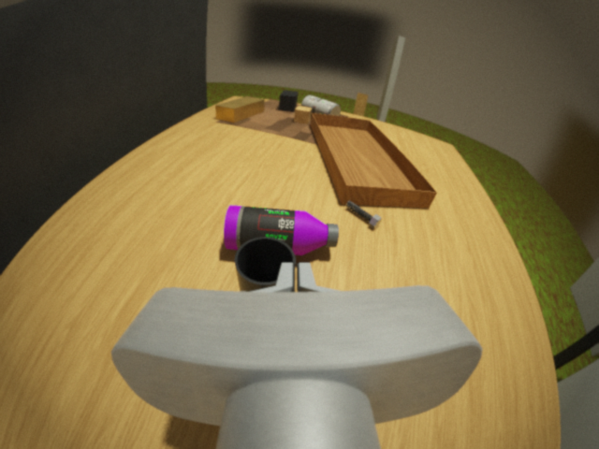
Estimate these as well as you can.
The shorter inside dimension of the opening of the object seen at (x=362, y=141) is 18 centimeters.
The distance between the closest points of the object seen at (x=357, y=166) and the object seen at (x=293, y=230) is 9 centimeters.
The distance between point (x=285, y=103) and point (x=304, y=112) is 13 centimeters.
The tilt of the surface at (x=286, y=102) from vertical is 0°.
